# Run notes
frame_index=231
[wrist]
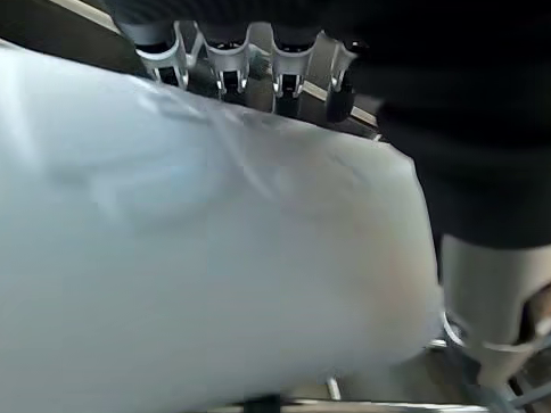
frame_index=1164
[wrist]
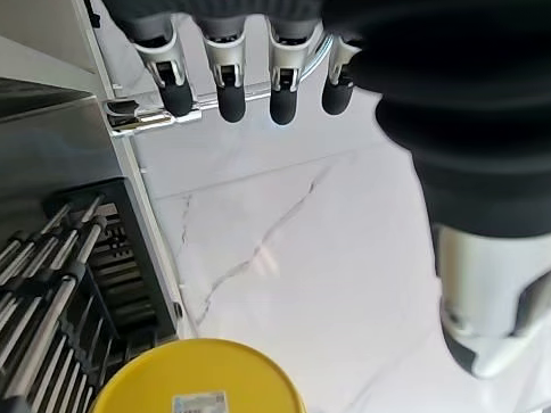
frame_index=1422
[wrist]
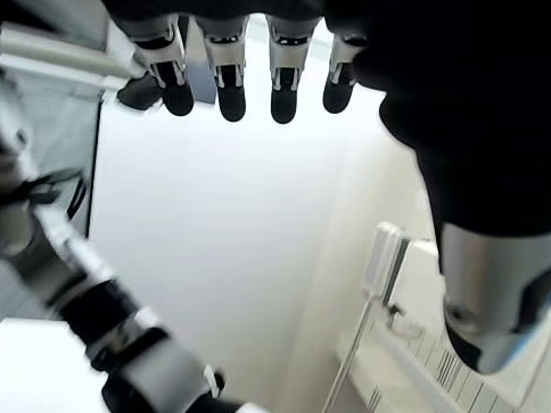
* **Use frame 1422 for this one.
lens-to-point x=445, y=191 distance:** 7.0 centimeters
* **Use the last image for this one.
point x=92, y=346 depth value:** 33.1 centimeters
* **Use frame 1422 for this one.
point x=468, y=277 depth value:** 7.9 centimeters
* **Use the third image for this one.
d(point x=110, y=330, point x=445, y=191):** 34.1 centimeters
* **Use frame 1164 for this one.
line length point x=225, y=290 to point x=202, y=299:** 4.3 centimeters
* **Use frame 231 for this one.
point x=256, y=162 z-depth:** 8.9 centimeters
